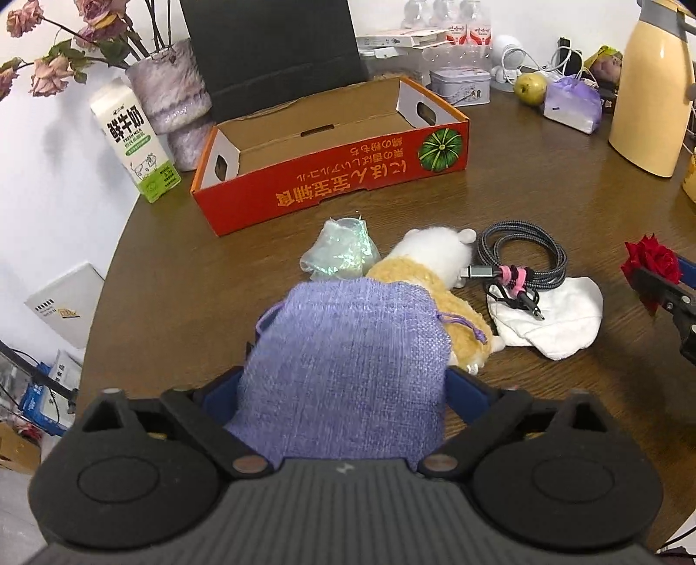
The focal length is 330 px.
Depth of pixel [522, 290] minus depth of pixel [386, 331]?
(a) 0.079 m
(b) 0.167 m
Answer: a
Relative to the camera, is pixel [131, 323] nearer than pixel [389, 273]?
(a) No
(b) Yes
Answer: a
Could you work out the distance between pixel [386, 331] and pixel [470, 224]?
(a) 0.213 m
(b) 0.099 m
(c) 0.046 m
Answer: a
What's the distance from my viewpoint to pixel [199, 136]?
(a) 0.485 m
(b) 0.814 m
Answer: a
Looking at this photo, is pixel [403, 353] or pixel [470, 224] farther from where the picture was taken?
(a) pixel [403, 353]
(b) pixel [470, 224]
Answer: b
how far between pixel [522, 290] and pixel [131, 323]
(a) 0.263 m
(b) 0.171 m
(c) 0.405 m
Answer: c
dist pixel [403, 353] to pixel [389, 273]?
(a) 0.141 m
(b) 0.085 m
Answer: b
